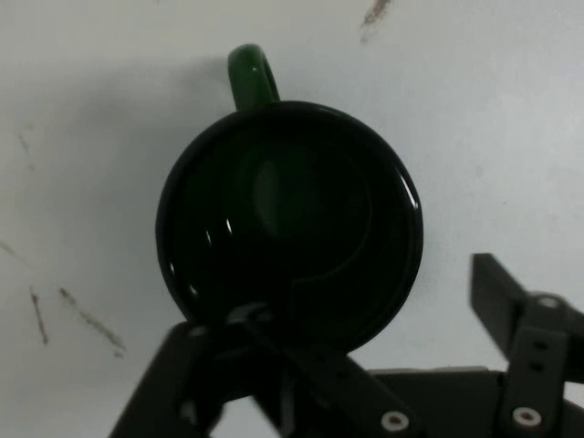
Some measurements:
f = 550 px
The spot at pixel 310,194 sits 257 millimetres from the camera.
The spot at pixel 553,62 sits 249 millimetres from the camera.
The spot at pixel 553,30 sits 247 millimetres from the camera.
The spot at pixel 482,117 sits 254 millimetres from the camera.
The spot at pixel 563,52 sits 248 millimetres from the camera.
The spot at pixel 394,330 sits 273 millimetres from the camera.
